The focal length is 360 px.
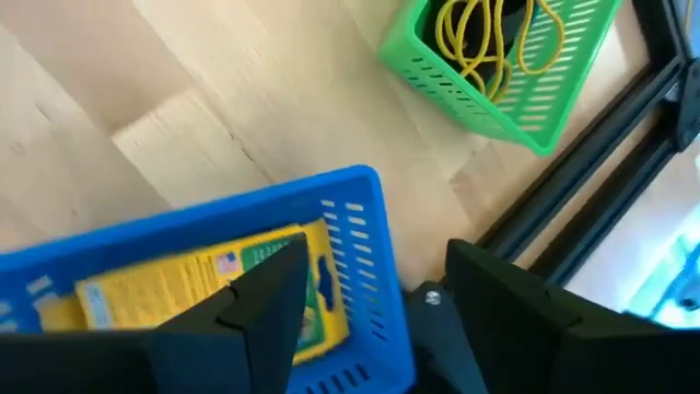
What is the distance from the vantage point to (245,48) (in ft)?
0.601

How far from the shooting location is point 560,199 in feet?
0.863

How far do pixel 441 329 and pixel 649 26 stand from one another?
31.6cm

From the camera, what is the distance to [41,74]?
151 millimetres

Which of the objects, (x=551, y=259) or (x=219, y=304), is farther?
(x=551, y=259)

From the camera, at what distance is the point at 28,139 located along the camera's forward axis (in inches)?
5.96

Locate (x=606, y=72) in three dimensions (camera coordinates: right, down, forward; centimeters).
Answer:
(21.6, -10.3, 29.6)

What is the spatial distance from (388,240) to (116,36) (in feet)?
0.507

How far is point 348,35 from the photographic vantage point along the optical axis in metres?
0.205

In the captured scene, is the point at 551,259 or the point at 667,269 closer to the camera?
the point at 551,259

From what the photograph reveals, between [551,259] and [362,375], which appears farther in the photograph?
[551,259]

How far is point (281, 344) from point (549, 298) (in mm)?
56

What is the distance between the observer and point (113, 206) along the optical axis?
0.166 metres

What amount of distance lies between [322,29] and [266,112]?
57mm

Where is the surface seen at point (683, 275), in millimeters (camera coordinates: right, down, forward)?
(353, 84, 373)

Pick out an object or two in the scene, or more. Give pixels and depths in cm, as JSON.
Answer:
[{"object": "yellow card pack", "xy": [197, 290], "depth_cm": 16.2}, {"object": "blue basket", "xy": [219, 274], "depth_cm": 16.6}, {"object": "green basket", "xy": [503, 66], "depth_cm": 22.5}]

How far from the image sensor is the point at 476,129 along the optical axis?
231 millimetres

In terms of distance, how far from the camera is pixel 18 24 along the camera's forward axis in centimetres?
14.7
